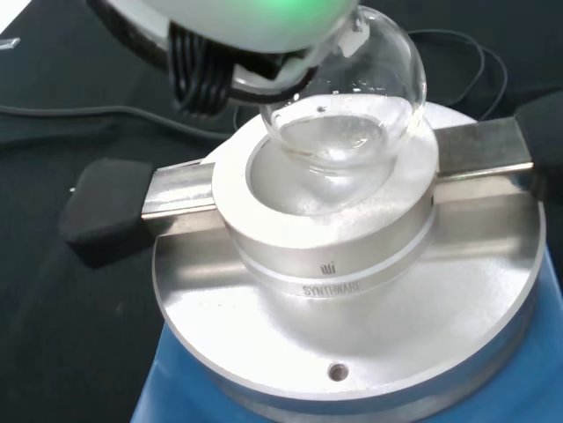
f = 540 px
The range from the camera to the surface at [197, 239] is 21.0 centimetres.
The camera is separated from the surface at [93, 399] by 28.3 centimetres.
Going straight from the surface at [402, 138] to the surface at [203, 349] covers 9.3 centimetres.
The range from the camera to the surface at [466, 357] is 15.9 centimetres.
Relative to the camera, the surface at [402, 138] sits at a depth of 16.6 centimetres.
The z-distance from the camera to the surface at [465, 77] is 41.9 centimetres.
